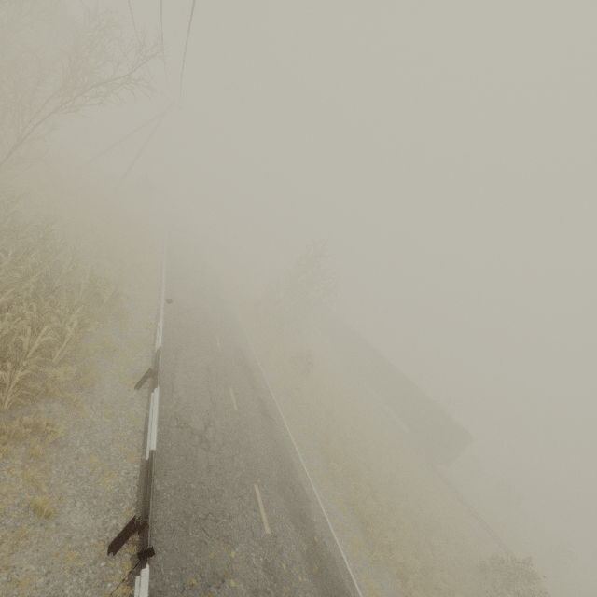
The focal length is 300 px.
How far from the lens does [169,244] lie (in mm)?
30547

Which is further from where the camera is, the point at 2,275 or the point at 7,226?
the point at 7,226

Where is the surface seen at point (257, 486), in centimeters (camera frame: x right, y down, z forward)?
(-135, 625, 992)

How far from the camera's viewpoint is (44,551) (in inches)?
204

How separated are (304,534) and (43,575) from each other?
715 cm

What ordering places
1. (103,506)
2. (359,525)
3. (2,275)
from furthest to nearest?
(359,525)
(2,275)
(103,506)

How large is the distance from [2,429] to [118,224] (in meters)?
20.5

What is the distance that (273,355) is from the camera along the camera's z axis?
78.1 feet

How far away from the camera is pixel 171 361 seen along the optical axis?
499 inches

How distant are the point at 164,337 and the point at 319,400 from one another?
12986 millimetres

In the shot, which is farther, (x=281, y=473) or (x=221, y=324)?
(x=221, y=324)

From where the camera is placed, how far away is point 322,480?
13.7 meters

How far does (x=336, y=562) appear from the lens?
9.73 meters

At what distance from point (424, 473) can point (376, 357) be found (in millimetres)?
14587

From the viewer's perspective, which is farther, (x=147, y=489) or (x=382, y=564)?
(x=382, y=564)

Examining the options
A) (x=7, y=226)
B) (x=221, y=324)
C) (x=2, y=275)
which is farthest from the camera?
(x=221, y=324)

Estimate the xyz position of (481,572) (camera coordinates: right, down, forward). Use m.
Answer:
(10.40, 15.53, 16.94)

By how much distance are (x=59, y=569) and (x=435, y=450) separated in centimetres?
3123

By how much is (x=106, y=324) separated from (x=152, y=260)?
1164 centimetres

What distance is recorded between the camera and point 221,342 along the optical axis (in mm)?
18188
